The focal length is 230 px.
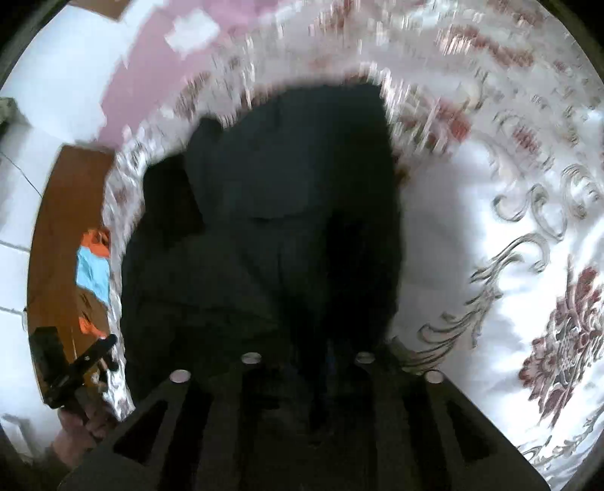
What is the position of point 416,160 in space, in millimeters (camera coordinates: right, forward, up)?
(85, 150, 71)

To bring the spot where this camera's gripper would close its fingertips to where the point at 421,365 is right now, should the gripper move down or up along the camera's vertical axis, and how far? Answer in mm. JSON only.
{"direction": "down", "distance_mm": 41}

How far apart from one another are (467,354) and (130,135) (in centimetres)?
156.9

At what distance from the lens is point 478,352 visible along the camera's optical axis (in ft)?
0.398

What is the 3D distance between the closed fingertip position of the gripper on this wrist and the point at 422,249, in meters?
0.095

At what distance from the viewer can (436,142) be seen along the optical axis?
0.142 meters

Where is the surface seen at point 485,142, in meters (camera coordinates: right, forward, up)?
(0.145, 0.127, 0.090)

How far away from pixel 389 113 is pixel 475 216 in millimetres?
107

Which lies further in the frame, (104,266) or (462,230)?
(104,266)

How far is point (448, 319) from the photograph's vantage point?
136 millimetres

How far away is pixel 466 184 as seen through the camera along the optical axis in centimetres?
13.6

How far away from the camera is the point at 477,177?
0.132 m

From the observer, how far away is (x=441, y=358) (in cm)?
13.1

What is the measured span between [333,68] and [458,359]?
0.350 meters

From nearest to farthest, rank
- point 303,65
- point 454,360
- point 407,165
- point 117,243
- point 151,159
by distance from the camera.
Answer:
point 454,360
point 407,165
point 303,65
point 151,159
point 117,243

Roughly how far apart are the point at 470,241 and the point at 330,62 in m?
0.300

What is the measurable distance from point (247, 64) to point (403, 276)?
1.816 feet

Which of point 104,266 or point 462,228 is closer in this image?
point 462,228

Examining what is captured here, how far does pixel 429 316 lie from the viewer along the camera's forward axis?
14.1cm

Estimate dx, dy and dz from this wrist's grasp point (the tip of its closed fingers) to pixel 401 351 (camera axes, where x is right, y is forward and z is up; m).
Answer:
(0.067, 0.014, -0.031)

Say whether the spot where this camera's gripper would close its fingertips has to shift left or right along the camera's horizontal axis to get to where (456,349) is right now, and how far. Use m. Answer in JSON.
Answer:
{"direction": "right", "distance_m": 0.107}

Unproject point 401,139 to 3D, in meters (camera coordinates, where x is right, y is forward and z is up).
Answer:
(0.076, 0.154, 0.090)

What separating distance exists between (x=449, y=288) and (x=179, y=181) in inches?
14.69

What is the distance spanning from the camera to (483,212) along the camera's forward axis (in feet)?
0.432

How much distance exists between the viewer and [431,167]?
14.6 cm

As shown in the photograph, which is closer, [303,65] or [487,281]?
[487,281]

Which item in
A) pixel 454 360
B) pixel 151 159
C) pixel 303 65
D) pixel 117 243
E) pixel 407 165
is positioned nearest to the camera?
pixel 454 360
